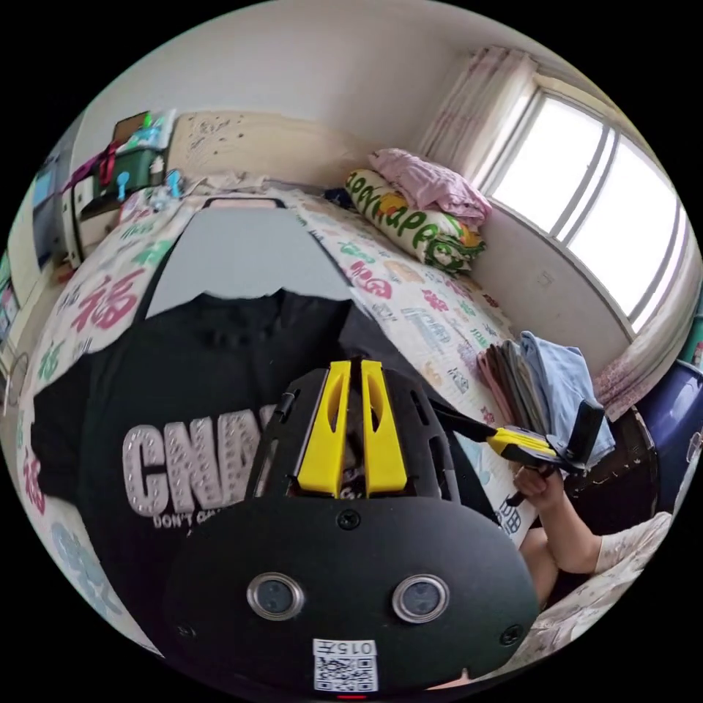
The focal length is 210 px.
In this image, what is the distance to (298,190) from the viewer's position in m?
1.350

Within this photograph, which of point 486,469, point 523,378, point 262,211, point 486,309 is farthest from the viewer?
point 486,309

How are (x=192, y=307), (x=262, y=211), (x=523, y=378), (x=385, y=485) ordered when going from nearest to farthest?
1. (x=385, y=485)
2. (x=192, y=307)
3. (x=523, y=378)
4. (x=262, y=211)

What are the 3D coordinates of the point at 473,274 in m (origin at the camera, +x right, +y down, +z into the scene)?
(1.007, -0.701, 1.470)

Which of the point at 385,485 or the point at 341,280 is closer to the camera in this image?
the point at 385,485

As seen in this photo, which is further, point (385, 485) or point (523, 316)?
point (523, 316)

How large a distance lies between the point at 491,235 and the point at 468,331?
1101mm

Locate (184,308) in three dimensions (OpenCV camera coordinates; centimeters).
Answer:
(-36.0, -10.7, 34.5)

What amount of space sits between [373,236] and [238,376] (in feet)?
3.812

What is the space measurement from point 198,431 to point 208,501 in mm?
102

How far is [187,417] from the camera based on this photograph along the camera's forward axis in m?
0.245

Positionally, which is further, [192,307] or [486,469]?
[486,469]

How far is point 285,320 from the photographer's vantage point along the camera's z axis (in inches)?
16.56

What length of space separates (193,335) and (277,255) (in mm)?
393

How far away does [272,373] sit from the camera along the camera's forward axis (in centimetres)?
34.2

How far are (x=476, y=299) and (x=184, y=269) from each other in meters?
1.553

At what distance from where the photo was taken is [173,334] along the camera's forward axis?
30.4 centimetres

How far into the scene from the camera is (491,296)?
1.391m

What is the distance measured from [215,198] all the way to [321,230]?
2.354 ft

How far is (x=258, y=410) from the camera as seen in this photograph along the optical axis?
0.976 ft

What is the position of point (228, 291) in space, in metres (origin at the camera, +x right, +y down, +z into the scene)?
(-0.298, -0.161, 0.422)

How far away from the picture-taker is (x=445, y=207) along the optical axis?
39.86 inches

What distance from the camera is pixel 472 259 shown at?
1425 millimetres
